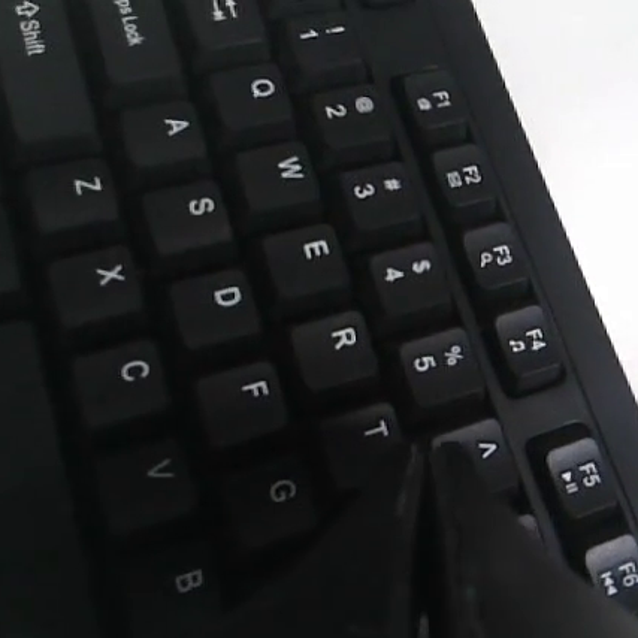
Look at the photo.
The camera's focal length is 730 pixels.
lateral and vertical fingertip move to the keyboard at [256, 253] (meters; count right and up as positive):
[-0.032, 0.037]
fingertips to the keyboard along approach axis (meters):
0.040
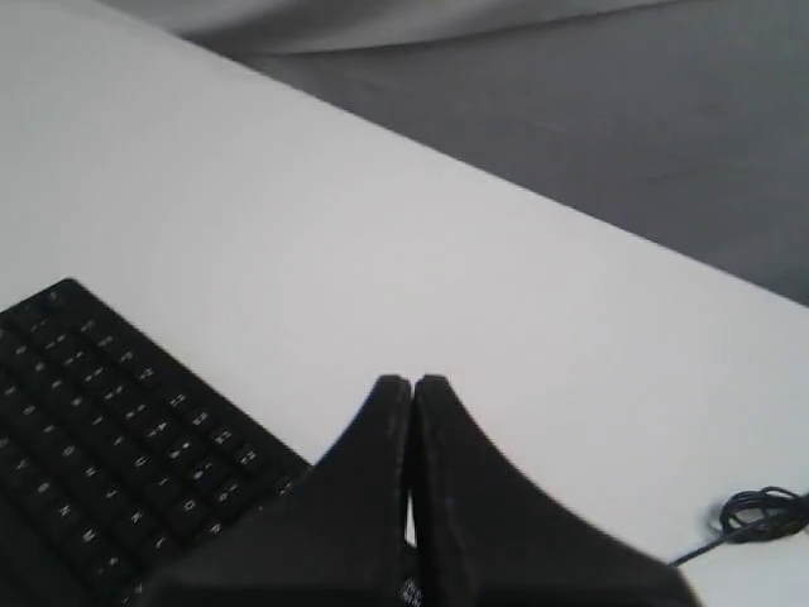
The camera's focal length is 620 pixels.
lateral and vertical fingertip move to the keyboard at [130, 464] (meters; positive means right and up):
[-0.142, -0.132]
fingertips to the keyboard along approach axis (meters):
0.174
